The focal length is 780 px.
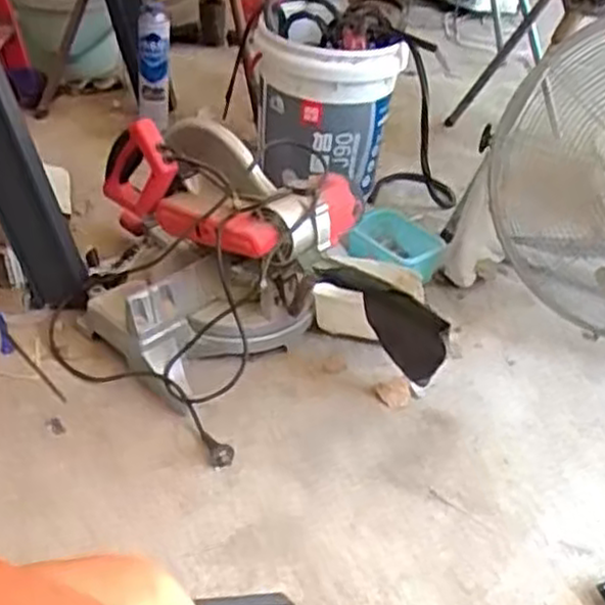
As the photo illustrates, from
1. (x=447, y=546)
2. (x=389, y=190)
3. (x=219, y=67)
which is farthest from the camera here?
(x=219, y=67)

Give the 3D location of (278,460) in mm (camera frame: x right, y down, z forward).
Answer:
(-35, 227, 1123)

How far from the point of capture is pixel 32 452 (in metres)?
1.102

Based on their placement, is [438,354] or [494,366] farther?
[494,366]

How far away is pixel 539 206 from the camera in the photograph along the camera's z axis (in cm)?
164.8

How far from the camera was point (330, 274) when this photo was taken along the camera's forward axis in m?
1.191

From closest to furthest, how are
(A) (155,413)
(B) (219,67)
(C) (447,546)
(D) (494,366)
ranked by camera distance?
(C) (447,546) → (A) (155,413) → (D) (494,366) → (B) (219,67)

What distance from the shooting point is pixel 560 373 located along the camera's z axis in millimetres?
1352

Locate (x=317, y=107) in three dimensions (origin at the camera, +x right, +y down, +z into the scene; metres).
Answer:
(0.029, -0.384, 1.537)

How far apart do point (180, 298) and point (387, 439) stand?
381 millimetres

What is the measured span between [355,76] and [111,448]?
0.834 meters

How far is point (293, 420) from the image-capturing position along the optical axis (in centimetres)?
119.4

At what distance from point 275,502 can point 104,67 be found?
52.59 inches

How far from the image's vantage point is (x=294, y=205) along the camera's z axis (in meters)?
1.148

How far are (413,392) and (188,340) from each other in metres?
0.368

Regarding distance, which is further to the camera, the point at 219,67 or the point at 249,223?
the point at 219,67

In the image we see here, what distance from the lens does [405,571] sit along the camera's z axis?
39.83 inches

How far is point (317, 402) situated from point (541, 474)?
349 millimetres

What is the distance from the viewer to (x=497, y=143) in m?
1.465

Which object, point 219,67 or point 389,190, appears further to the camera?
point 219,67

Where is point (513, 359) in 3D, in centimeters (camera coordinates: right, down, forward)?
(36.5, 9.8, 135.8)

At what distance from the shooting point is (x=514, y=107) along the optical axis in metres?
1.442

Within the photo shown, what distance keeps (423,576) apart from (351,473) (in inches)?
6.85
